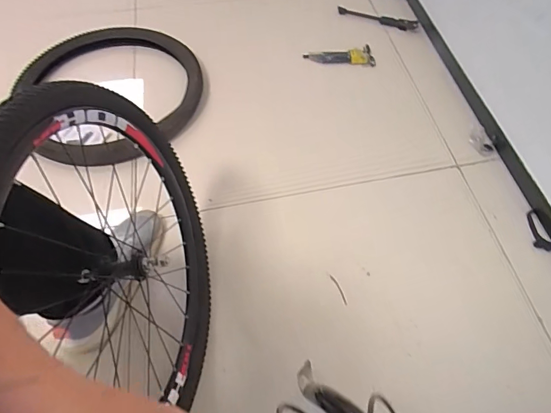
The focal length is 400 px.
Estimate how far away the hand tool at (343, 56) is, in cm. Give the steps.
Edge pixels: (302, 54), (374, 57)
Real size across the line of sight ≈ 21.8 cm
Size in pixels = √((374 − 302)² + (57 − 54)²) = 72 px
Distance = focal length × real size / size in pixels = 400 × 21.8 / 72 = 121.1 cm
